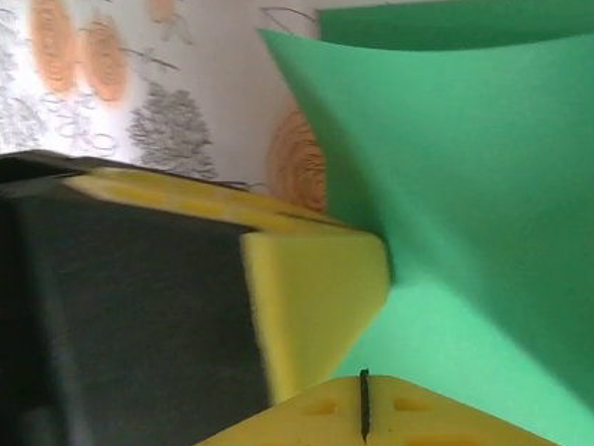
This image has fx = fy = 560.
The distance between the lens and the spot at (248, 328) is 9.5 cm.
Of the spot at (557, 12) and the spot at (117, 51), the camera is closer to the spot at (557, 12).
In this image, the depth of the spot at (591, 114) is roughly 7.8 cm.
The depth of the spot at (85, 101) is 21.3 cm.
